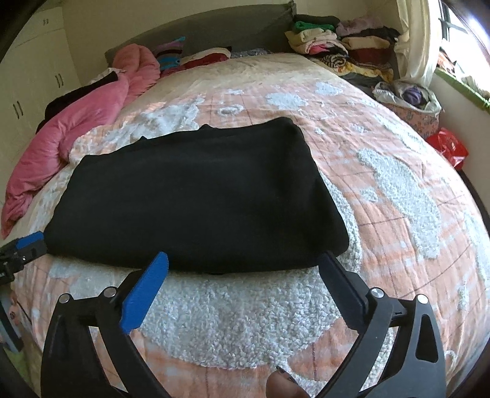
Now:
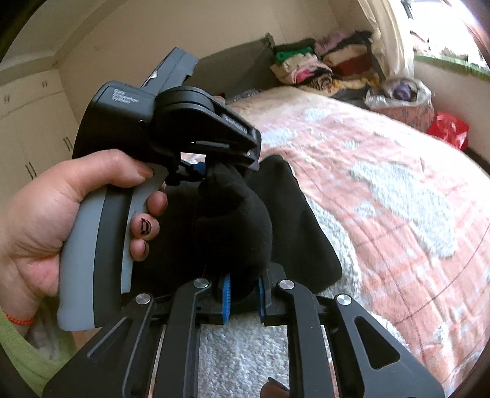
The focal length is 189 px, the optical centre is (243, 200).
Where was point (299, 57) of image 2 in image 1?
[319, 31]
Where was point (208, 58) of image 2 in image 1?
[222, 11]
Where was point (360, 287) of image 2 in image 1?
[360, 264]
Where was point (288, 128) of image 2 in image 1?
[298, 95]
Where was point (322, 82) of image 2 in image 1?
[335, 60]
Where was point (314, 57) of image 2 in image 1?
[334, 35]
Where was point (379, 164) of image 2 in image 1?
[385, 157]
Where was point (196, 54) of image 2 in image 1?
[211, 4]
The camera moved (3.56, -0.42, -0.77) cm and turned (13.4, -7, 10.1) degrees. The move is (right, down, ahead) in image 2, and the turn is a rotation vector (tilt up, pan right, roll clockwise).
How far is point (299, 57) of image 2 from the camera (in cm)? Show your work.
In image 1: (319, 31)
Lens distortion: too large to triangulate
Estimated depth ≈ 114.5 cm
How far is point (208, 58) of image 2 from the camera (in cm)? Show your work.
In image 1: (222, 11)
Lens distortion: too large to triangulate
Estimated depth ≈ 154.8 cm
